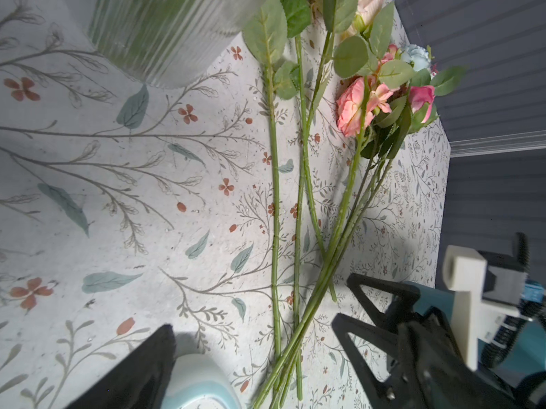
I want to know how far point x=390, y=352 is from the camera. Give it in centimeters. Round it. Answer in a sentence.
It's about 18 centimetres away.
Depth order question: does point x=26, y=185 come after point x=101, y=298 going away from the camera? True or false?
false
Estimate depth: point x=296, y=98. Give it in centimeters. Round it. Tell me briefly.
Looks like 27 centimetres.
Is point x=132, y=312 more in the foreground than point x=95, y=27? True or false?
false
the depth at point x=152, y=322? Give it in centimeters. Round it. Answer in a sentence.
Point x=152, y=322 sits about 18 centimetres away.
